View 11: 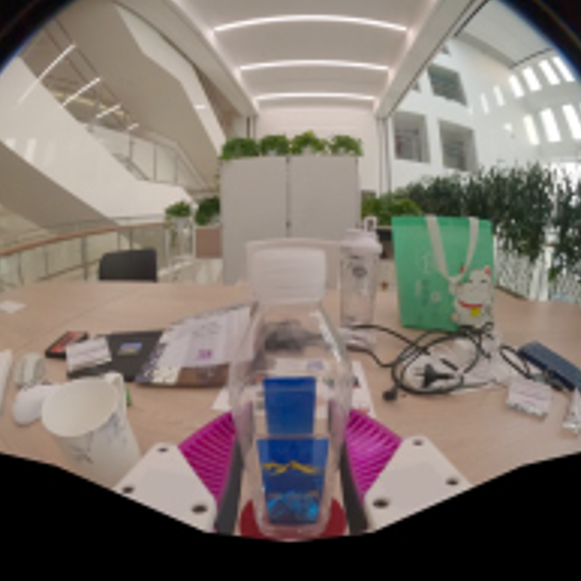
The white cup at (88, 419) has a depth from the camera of 17.3 centimeters.
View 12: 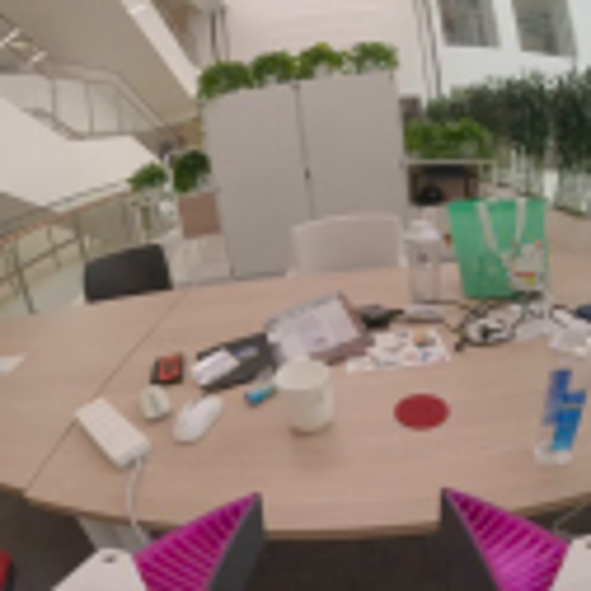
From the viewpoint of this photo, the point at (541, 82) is 328.6 centimeters away.
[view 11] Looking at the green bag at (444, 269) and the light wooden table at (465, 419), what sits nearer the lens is the light wooden table.
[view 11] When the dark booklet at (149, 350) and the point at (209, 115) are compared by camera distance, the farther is the point at (209, 115).
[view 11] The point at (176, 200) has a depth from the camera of 510.9 centimeters.
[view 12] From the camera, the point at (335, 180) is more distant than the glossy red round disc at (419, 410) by 253.2 centimeters.
